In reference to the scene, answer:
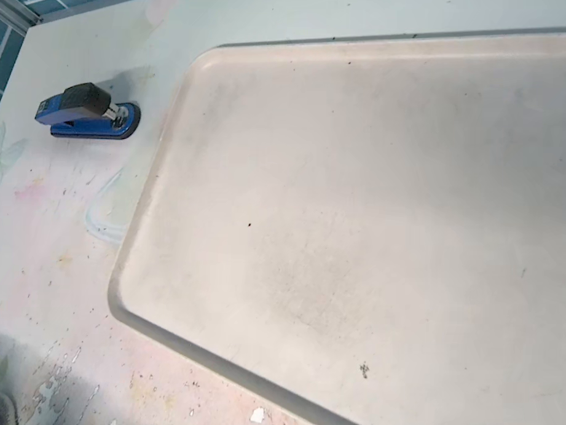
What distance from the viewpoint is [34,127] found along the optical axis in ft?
1.866

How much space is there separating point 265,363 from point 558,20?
30.3 centimetres

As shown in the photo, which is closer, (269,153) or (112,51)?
(269,153)

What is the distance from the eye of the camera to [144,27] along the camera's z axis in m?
0.519

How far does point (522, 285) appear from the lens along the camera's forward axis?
0.255m

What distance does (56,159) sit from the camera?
0.521m

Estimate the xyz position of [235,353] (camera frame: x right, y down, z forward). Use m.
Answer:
(-0.038, 0.103, 0.322)

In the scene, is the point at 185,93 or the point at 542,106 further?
the point at 185,93

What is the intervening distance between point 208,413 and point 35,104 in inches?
19.68

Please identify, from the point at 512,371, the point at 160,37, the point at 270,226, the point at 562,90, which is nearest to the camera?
the point at 512,371

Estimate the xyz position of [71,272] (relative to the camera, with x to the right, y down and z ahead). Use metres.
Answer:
(-0.234, 0.062, 0.443)

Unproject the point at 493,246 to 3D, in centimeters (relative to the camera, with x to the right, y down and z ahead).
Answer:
(13.0, 2.0, 26.8)

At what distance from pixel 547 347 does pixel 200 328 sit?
9.47 inches

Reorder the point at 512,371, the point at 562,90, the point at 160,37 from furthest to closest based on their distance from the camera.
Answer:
the point at 160,37 → the point at 562,90 → the point at 512,371

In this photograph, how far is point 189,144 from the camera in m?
0.415

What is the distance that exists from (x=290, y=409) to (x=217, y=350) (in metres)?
0.075

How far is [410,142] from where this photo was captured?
12.31 inches

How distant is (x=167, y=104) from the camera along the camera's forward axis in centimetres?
45.5

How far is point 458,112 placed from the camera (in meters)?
0.304

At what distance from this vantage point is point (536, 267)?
25.5 cm

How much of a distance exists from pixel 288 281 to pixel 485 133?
0.169 m

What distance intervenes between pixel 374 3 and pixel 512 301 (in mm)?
254

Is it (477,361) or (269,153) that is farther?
(269,153)
